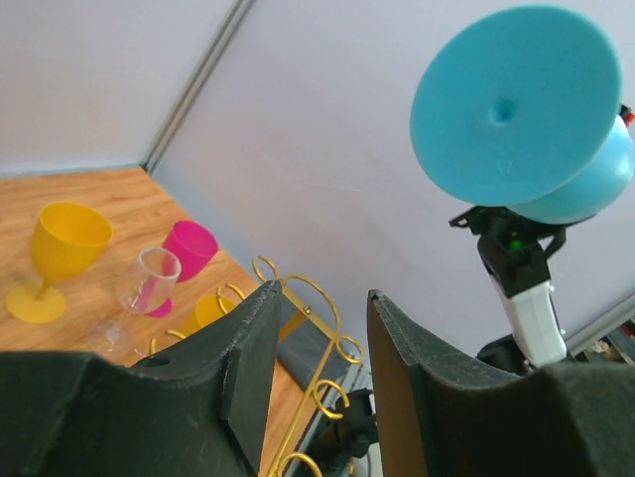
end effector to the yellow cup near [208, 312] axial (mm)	190
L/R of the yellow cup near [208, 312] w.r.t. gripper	left
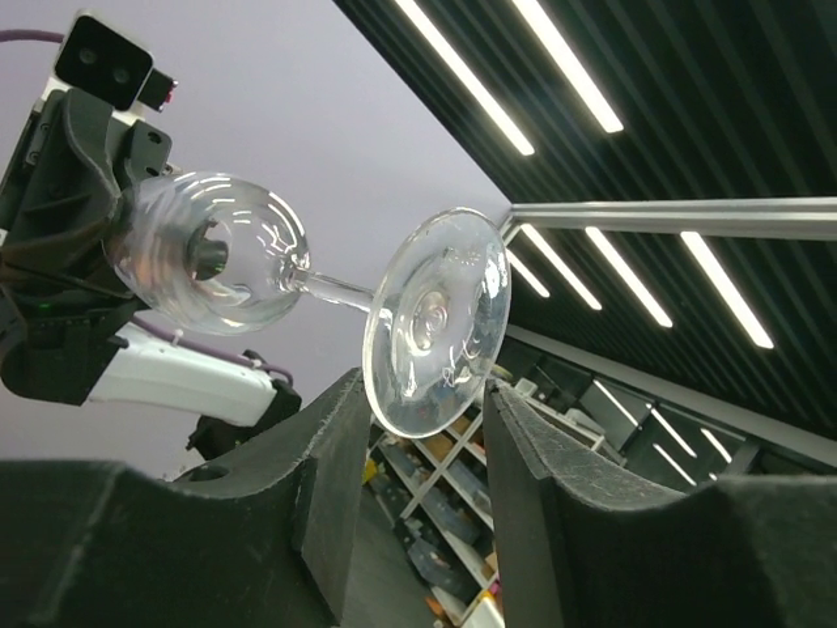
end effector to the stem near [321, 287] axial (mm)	48
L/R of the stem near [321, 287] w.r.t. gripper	left
